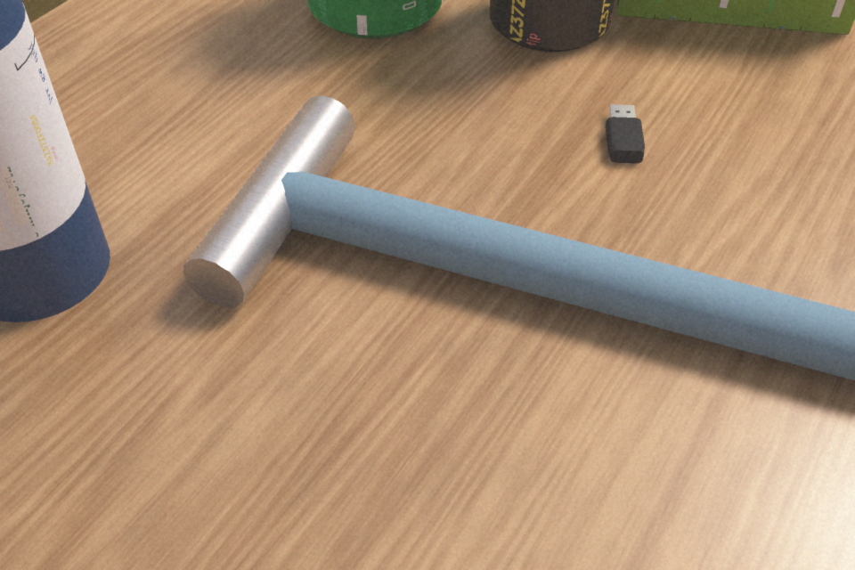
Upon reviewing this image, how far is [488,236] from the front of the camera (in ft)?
1.23

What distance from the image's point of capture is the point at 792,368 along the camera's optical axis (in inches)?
14.28

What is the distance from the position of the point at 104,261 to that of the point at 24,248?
0.04 metres

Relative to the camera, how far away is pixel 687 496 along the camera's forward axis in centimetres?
32.6

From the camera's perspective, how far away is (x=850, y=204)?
0.42 meters

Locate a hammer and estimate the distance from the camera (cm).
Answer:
(493, 255), 37.3 cm

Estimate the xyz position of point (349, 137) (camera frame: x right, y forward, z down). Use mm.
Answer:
(-36, 438, -68)

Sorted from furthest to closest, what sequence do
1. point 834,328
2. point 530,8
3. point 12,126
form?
1. point 530,8
2. point 834,328
3. point 12,126

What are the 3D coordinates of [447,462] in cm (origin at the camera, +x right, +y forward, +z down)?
(0.7, 33.5, 6.3)

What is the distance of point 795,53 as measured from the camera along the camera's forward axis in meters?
0.50

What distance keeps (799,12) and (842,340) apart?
23.9cm

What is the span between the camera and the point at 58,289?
373 millimetres

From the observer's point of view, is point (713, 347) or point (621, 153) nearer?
point (713, 347)

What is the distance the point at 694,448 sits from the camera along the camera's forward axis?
1.111 feet

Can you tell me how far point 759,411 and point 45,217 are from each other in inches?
10.70

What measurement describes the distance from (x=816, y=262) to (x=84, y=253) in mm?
300

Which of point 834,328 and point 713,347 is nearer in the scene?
point 834,328

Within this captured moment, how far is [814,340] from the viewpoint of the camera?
0.34 m
